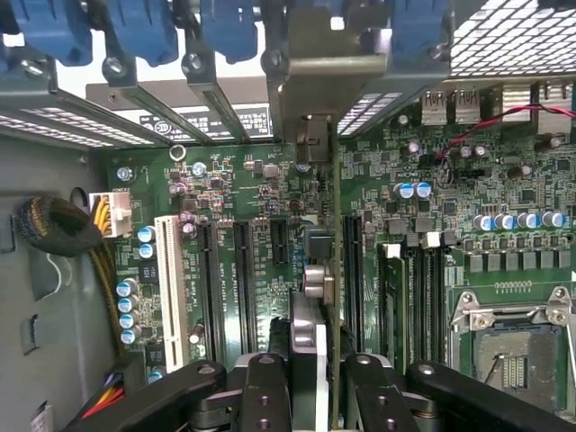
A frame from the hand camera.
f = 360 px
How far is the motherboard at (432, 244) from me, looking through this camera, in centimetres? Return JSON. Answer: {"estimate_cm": 18.5}
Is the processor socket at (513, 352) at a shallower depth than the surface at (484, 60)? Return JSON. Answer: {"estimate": false}
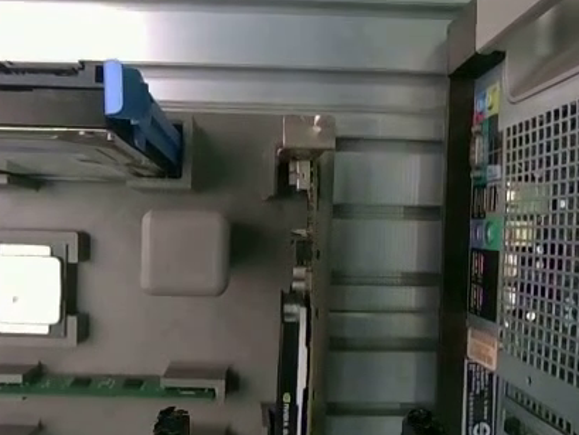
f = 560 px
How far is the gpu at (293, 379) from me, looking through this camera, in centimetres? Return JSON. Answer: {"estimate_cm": 25.0}
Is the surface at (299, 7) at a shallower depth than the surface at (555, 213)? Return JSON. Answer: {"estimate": false}
